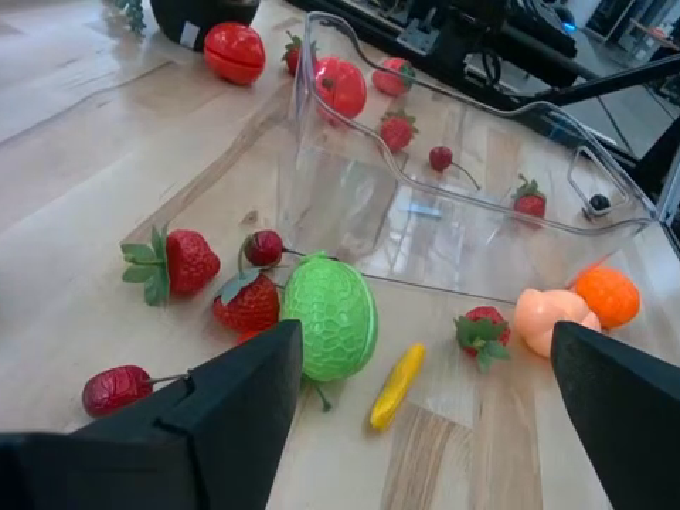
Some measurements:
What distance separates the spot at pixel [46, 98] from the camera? 0.282 m
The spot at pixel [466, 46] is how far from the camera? 0.620 m
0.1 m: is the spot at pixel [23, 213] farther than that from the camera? Yes
